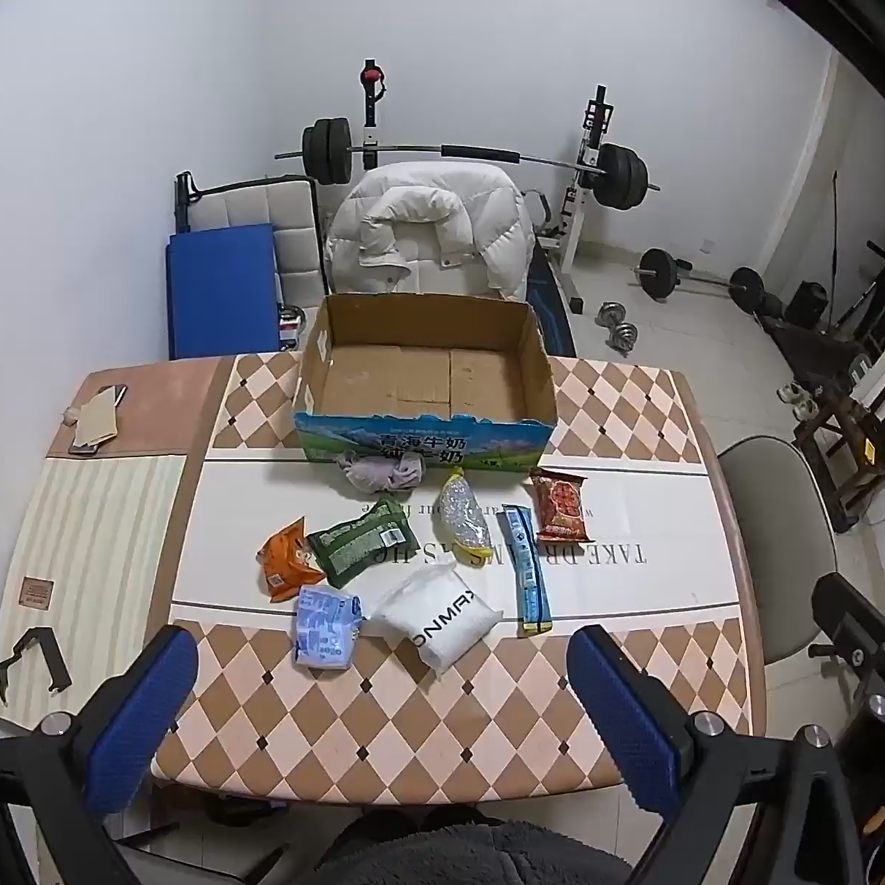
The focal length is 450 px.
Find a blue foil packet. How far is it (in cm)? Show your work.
Position in the image: (331, 618)
Edges: (296, 625), (359, 629)
Span in the image = sqrt((359 - 296)^2 + (629 - 625)^2) = 63 px
True span: about 7.2 cm
Distance = focal length * true span / span in the image = 450 * 7.2 / 63 = 51.4 cm
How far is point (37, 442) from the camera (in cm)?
62.7
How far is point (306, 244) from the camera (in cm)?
108.9
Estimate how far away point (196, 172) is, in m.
1.005
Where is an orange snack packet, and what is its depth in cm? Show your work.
Position in the image: (282, 555)
Edges: (277, 532), (298, 590)
Span in the image = sqrt((298 - 277)^2 + (590 - 532)^2) = 62 px
True span: about 7.4 cm
Distance = focal length * true span / span in the image = 450 * 7.4 / 62 = 53.7 cm
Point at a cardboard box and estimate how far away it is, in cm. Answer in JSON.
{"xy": [441, 377], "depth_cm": 69.3}
